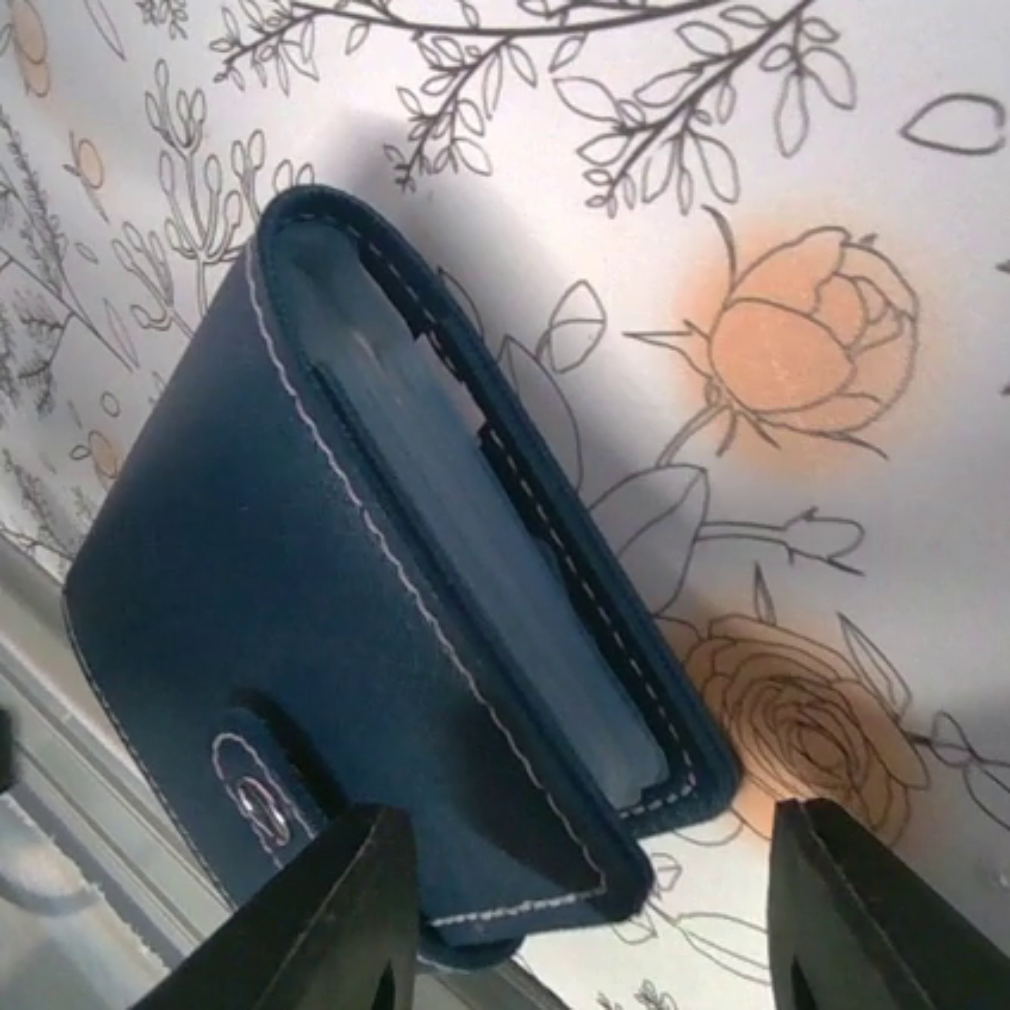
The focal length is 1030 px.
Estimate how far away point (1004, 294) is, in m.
0.071
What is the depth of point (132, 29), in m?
0.128
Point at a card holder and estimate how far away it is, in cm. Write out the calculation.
Location: (368, 637)
Endpoints: (185, 353), (544, 930)
Size in pixels = sqrt((544 - 185)^2 + (930 - 353)^2) = 680 px
Real size: about 7.0 cm
Depth = focal length * real size / size in pixels = 1030 * 7.0 / 680 = 10.6 cm
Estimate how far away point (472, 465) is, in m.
0.102
